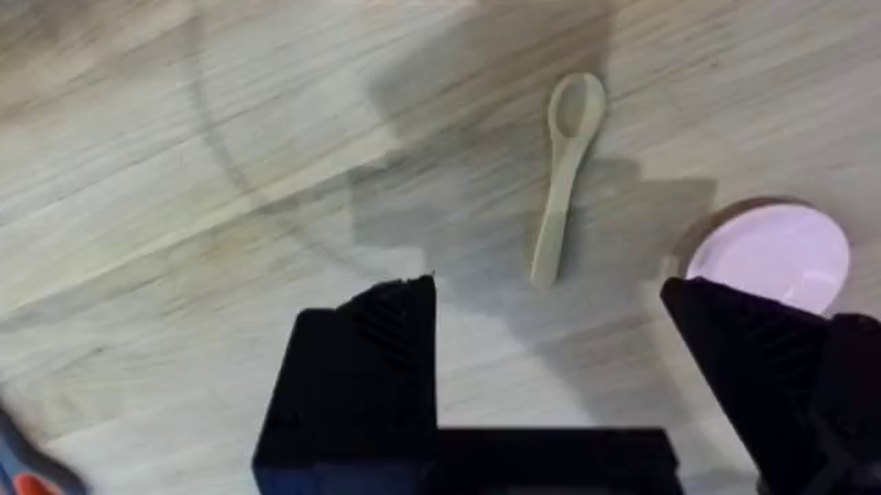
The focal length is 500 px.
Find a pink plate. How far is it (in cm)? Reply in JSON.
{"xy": [767, 255], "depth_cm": 25.9}
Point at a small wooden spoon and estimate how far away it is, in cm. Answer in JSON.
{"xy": [565, 173], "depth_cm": 25.2}
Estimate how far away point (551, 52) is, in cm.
22.9
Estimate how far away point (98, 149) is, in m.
0.258
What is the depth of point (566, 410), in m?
0.317
